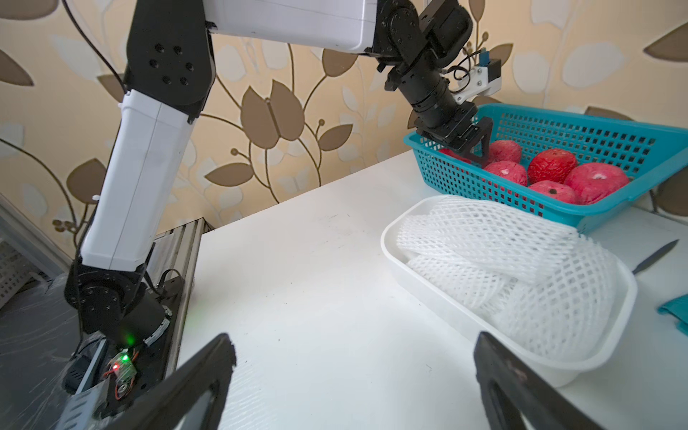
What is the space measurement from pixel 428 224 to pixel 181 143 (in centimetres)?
31.4

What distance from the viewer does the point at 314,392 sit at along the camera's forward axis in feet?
0.873

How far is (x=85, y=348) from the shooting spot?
1.150 feet

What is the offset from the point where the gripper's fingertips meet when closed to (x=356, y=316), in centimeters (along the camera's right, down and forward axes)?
(0.9, 8.3, 23.2)

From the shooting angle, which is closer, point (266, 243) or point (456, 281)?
point (456, 281)

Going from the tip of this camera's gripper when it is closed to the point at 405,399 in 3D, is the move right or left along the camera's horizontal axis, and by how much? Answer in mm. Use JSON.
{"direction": "right", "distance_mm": 55}

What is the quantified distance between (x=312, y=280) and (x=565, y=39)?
0.579 meters

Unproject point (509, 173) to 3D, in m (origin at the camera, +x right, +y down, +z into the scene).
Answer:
(0.268, -0.059, 0.405)

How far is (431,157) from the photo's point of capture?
18.00 inches

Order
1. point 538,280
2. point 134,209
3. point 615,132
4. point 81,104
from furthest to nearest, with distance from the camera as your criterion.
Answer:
point 81,104 > point 615,132 > point 134,209 > point 538,280

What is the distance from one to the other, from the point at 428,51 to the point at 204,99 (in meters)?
0.273

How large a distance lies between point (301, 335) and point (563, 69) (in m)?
0.605

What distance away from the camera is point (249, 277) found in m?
0.434

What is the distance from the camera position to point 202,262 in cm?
50.3

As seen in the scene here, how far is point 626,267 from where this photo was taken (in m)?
0.233

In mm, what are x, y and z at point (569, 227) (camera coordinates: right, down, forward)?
(242, 17, 265)

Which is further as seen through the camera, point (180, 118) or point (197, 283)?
point (197, 283)

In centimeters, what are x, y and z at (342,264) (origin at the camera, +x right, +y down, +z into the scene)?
(-1.2, 8.5, 40.5)

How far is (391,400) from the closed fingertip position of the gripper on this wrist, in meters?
0.203

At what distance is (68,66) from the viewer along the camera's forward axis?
1.489ft

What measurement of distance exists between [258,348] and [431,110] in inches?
15.56

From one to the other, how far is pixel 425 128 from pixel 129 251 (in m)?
0.441

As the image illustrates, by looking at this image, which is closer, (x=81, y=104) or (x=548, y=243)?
(x=548, y=243)

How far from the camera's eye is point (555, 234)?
10.42 inches

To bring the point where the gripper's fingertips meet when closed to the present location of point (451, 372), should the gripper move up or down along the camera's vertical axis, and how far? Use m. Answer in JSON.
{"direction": "down", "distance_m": 0.108}

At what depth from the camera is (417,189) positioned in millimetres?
532

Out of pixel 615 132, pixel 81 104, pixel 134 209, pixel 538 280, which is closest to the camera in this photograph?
pixel 538 280
